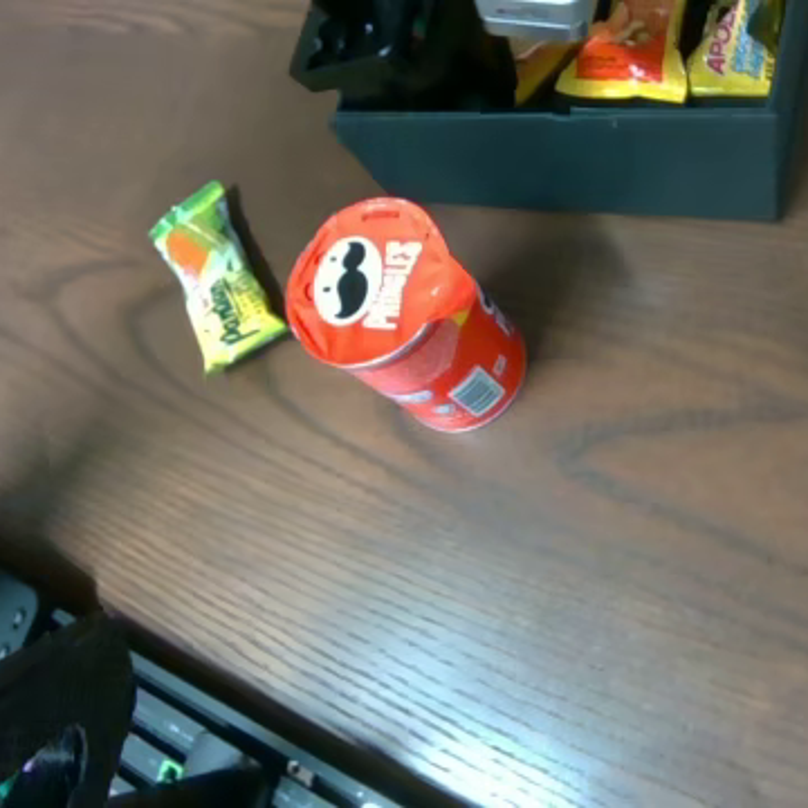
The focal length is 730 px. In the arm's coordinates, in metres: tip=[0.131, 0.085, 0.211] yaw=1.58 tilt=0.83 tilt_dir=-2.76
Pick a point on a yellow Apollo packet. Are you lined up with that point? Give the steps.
Yellow Apollo packet: pixel (732, 63)
Going straight down, the gripper lands at: (679, 656)
Offset right in the image ≈ 0.049 m
Offset up in the image ≈ 0.255 m
Image right, in the arm's axes = (cos(yaw), sin(yaw)) = (cos(1.58), sin(1.58)) = (-0.009, 1.000)
Image up, in the arm's axes = (-sin(yaw), cos(yaw)) = (-1.000, -0.009)
Move = offset right × image right + offset up × image up = 0.049 × (-0.009, 1.000) + 0.255 × (-1.000, -0.009) = (-0.255, 0.047) m
Target = tip + move = (0.131, 0.085) + (-0.255, 0.047) = (-0.124, 0.132) m
Length of the move = √((-0.255)² + 0.047²) = 0.259 m
Lined up (within 0.02 m)? 0.259 ≥ 0.02, so no
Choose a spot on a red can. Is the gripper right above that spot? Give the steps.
Red can: pixel (393, 315)
Going straight down, the gripper lands at: (679, 656)
Offset right in the image ≈ -0.082 m
Offset up in the image ≈ 0.121 m
Image right, in the arm's axes = (cos(yaw), sin(yaw)) = (cos(1.58), sin(1.58)) = (-0.009, 1.000)
Image up, in the arm's axes = (-sin(yaw), cos(yaw)) = (-1.000, -0.009)
Move = offset right × image right + offset up × image up = -0.082 × (-0.009, 1.000) + 0.121 × (-1.000, -0.009) = (-0.120, -0.083) m
Target = tip + move = (0.131, 0.085) + (-0.120, -0.083) = (0.011, 0.002) m
Length of the move = √((-0.120)² + (-0.083)²) = 0.146 m
Lined up (within 0.02 m)? 0.146 ≥ 0.02, so no
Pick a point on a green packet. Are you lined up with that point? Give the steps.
Green packet: pixel (194, 234)
Going straight down, the gripper lands at: (679, 656)
Offset right in the image ≈ -0.261 m
Offset up in the image ≈ 0.237 m
Image right, in the arm's axes = (cos(yaw), sin(yaw)) = (cos(1.58), sin(1.58)) = (-0.009, 1.000)
Image up, in the arm's axes = (-sin(yaw), cos(yaw)) = (-1.000, -0.009)
Move = offset right × image right + offset up × image up = -0.261 × (-0.009, 1.000) + 0.237 × (-1.000, -0.009) = (-0.235, -0.263) m
Target = tip + move = (0.131, 0.085) + (-0.235, -0.263) = (-0.104, -0.178) m
Length of the move = √((-0.235)² + (-0.263)²) = 0.353 m
Lined up (within 0.02 m)? 0.353 ≥ 0.02, so no
